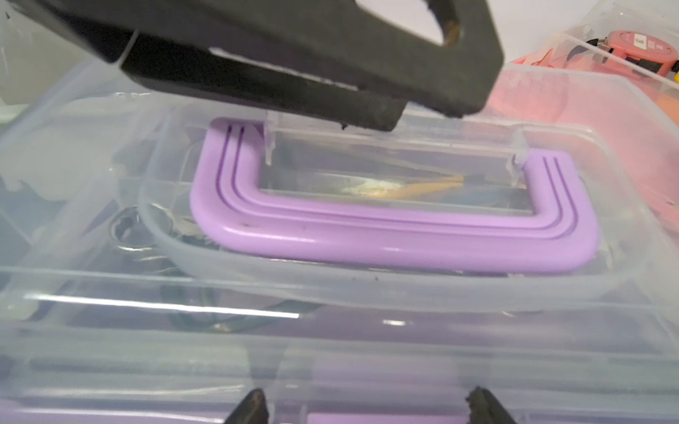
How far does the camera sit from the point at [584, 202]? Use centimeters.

10.3cm

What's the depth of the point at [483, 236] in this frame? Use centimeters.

9.7cm

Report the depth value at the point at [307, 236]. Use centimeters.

9.8cm

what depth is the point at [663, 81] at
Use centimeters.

27.2cm

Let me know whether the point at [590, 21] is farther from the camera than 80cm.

No

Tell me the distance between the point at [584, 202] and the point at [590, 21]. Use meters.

0.424m

